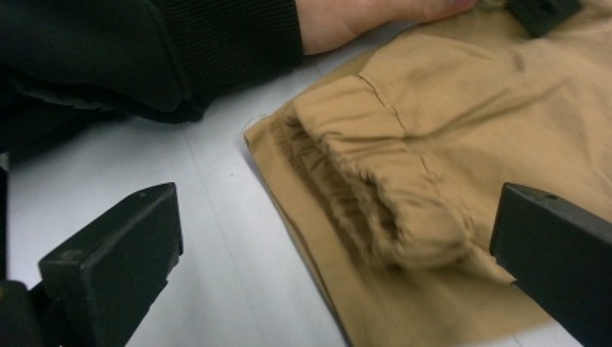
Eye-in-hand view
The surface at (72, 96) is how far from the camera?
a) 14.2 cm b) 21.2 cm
a
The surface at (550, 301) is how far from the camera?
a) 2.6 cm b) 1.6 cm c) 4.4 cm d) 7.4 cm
d
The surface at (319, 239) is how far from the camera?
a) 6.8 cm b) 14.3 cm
b
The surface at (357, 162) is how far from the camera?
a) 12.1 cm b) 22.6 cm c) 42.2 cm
a
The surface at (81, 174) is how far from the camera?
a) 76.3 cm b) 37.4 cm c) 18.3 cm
c
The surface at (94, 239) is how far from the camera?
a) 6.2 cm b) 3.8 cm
a
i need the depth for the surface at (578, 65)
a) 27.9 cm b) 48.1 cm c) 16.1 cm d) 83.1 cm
c
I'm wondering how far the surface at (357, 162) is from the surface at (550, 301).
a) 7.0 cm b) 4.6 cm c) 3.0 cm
a
